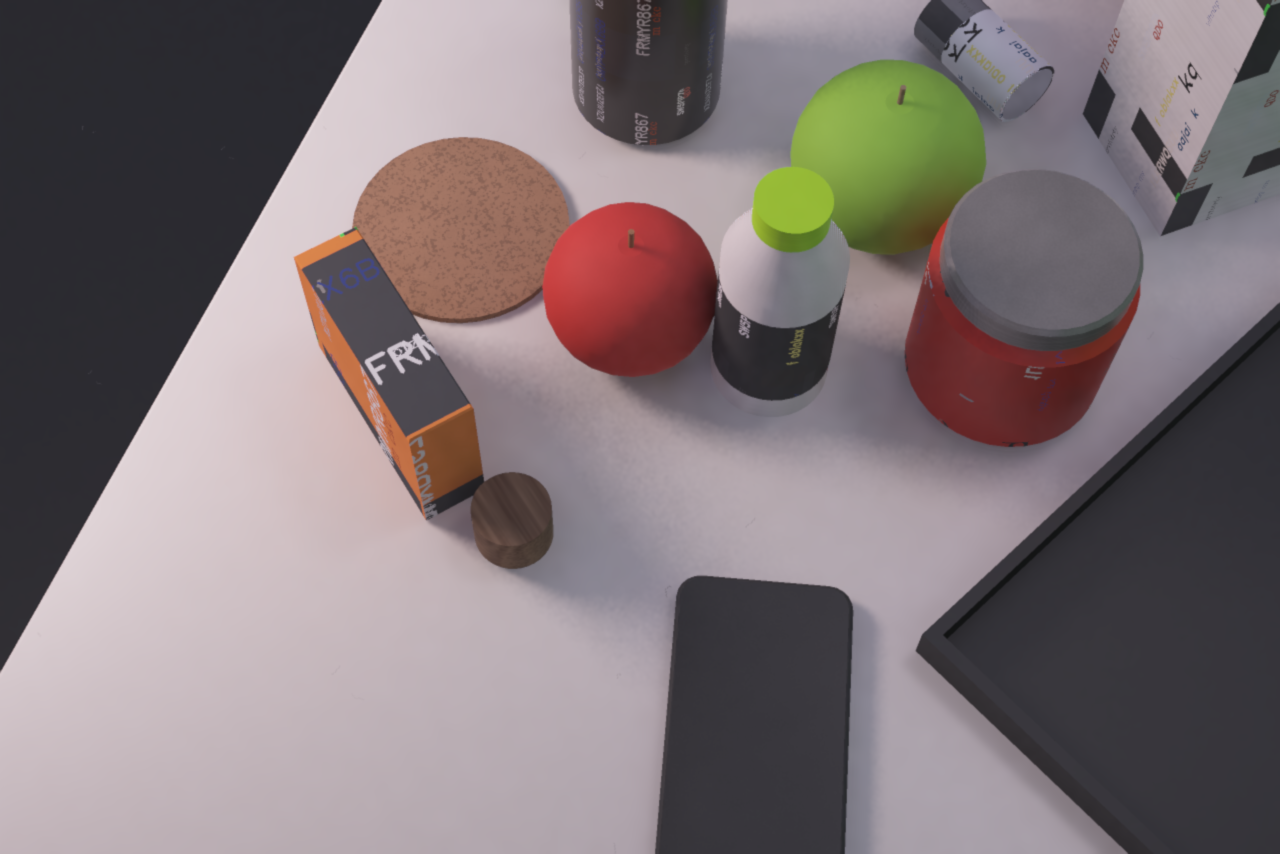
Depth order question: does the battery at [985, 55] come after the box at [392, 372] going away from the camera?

Yes

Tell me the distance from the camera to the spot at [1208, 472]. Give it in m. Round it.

I'd say 0.77 meters.

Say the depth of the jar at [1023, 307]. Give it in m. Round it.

Looks like 0.70 meters.

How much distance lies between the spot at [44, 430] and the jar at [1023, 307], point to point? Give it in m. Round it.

About 1.19 meters apart.

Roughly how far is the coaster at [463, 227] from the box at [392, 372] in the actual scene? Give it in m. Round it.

About 0.13 meters.

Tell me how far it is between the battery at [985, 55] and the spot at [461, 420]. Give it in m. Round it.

Close to 0.31 meters.

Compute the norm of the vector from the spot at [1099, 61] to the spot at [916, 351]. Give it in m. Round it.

About 0.21 meters.

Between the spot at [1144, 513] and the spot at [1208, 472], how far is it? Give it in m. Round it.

Approximately 0.04 meters.

